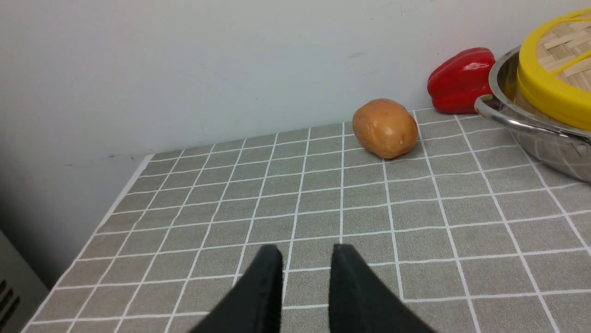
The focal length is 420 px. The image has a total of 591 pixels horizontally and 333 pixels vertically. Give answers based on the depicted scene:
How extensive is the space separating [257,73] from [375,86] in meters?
0.159

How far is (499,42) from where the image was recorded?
0.524 meters

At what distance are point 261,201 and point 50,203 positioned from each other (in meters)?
0.415

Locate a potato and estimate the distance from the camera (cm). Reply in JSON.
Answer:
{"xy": [385, 127], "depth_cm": 45.7}

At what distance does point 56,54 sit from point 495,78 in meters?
0.534

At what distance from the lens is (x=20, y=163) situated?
2.088ft

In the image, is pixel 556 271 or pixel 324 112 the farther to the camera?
pixel 324 112

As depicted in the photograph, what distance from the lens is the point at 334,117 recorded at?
0.585 metres

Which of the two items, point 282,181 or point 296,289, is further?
point 282,181

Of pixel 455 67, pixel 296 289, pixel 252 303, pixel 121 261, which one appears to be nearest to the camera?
pixel 252 303

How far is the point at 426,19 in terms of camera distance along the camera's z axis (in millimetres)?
510

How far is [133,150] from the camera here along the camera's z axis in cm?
62.1

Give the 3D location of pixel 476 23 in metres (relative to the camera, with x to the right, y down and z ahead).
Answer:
(0.218, -0.181, 0.512)

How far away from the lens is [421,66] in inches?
21.38

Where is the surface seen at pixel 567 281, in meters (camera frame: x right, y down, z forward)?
(0.195, 0.079, 0.302)

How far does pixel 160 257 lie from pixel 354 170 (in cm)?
22.9

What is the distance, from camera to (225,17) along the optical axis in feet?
1.683

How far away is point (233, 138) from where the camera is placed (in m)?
0.608
